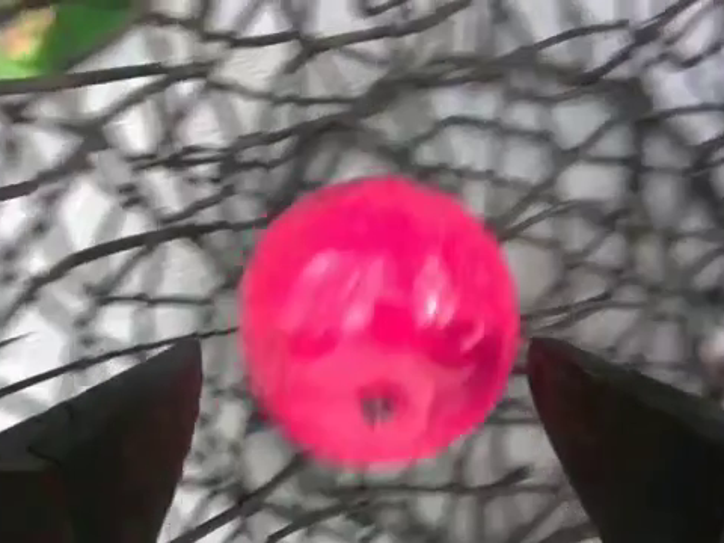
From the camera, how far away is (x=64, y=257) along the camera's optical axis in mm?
196

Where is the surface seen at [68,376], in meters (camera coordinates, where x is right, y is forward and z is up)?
(-0.128, 0.200, -0.046)

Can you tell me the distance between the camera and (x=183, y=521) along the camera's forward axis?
20.4 cm

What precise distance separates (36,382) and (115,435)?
172 millimetres

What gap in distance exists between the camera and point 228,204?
0.197 meters

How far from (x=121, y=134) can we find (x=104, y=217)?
35mm

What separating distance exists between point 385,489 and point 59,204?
18.3 cm

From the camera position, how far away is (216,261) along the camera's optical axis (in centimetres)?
19.9

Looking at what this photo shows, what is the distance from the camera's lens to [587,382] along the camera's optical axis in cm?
9.0

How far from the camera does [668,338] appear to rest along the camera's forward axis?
8.35 inches

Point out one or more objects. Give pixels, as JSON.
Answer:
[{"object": "round red fruit", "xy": [379, 315]}]

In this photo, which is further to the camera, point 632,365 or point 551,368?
point 632,365

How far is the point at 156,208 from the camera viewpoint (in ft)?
0.643

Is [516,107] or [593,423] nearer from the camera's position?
[593,423]

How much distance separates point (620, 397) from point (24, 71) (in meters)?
0.231

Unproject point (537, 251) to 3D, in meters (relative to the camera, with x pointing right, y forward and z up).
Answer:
(0.071, 0.205, 0.008)

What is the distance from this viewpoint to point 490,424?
8.21 inches

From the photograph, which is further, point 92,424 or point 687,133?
point 687,133
